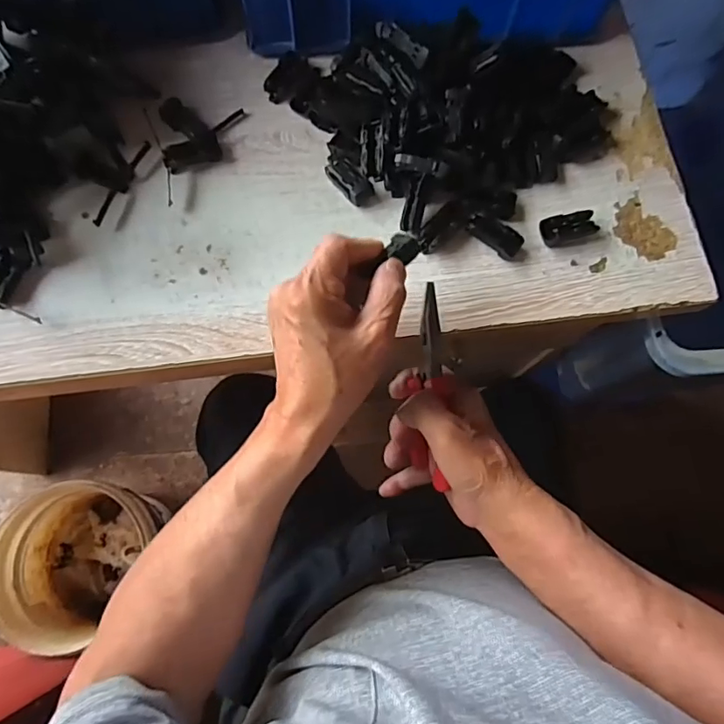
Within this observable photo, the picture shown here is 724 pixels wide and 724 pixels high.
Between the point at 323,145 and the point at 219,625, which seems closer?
the point at 219,625

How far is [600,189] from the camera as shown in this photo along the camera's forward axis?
448 mm

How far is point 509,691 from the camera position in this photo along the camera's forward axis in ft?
0.933

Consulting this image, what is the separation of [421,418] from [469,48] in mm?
312

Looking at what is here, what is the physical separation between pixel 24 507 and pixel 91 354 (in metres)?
0.628

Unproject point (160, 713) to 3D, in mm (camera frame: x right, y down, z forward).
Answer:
(-115, 200, 295)

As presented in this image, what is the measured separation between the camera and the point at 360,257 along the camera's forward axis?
1.124 ft

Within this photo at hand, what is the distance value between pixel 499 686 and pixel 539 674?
0.023 metres

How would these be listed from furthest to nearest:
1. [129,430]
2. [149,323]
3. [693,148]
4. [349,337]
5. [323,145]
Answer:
[129,430] > [693,148] > [323,145] > [149,323] > [349,337]

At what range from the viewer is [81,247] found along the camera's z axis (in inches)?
16.83

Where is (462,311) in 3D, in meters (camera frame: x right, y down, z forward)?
(0.082, -0.041, 0.419)

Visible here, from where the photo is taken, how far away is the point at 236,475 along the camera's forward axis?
1.084 ft

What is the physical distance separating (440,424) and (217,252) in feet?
0.760

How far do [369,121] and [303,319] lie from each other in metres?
0.220

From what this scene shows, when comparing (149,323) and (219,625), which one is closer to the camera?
(219,625)

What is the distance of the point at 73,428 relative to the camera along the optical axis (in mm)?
1121

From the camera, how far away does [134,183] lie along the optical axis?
442 mm

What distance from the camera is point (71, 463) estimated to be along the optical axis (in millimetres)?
1107

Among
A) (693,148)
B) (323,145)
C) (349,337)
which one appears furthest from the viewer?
(693,148)

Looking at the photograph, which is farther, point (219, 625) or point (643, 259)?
point (643, 259)

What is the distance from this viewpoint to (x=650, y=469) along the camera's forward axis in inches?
48.90

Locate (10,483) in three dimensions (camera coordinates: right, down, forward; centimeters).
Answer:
(-72.8, 25.3, 107.5)

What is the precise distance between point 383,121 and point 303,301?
208 millimetres
